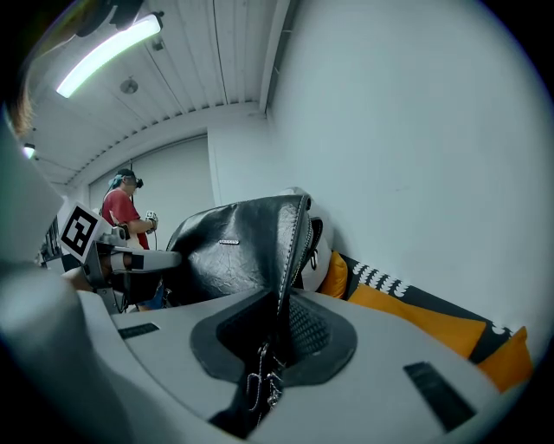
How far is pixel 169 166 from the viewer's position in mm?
1883

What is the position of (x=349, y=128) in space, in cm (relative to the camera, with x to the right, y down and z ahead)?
(37.1, -48.0, 53.6)

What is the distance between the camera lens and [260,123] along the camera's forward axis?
1966mm

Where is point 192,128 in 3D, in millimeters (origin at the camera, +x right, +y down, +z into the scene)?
(-1451, -1618, 1745)

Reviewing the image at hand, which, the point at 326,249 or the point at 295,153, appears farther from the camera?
the point at 295,153

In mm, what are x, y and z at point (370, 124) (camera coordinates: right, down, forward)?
(403, -420, 411)

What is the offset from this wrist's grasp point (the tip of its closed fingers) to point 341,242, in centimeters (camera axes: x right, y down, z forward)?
(42.2, 7.4, 68.0)

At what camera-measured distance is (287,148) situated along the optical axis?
1.437 meters

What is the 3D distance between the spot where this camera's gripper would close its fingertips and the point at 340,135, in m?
0.822

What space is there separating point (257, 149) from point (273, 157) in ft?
0.981

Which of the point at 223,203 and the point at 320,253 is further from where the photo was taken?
the point at 223,203

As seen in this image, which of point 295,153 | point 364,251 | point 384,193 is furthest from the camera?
point 295,153

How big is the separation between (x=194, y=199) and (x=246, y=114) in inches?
68.36

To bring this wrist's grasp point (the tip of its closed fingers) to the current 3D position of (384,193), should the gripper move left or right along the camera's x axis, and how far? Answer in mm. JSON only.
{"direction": "right", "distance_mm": 451}

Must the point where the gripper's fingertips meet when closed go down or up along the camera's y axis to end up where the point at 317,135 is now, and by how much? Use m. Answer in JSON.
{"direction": "up", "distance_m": 0.685}

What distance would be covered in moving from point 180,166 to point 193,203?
2.472 feet

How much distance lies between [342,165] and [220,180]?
178.0 cm

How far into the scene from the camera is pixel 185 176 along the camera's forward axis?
6.376 feet

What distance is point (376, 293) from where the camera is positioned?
407 millimetres

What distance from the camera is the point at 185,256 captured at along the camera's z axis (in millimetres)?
161

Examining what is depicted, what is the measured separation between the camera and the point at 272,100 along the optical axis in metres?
1.650

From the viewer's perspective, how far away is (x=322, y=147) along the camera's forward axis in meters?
0.809

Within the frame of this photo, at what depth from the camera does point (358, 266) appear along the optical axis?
0.616m

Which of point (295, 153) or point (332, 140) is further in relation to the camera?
point (295, 153)

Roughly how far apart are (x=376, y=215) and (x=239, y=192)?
1.807m

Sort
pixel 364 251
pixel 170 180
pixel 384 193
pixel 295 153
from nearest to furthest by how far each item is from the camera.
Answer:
1. pixel 384 193
2. pixel 364 251
3. pixel 295 153
4. pixel 170 180

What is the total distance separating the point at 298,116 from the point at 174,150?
7.562ft
